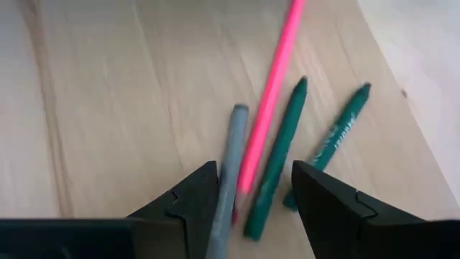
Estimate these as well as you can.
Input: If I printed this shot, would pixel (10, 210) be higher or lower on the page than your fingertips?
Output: Lower.
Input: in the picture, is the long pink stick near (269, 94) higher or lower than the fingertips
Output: Higher.
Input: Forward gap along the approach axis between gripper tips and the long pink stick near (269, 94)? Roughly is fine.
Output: 1 cm.
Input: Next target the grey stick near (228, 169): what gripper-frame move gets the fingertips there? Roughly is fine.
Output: 1 cm left, 1 cm up, 1 cm back.
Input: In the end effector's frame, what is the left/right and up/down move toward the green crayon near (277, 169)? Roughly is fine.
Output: 1 cm right, 1 cm up.
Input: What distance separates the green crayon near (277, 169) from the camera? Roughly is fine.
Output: 10 cm.
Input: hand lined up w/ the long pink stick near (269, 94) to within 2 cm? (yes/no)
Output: No.
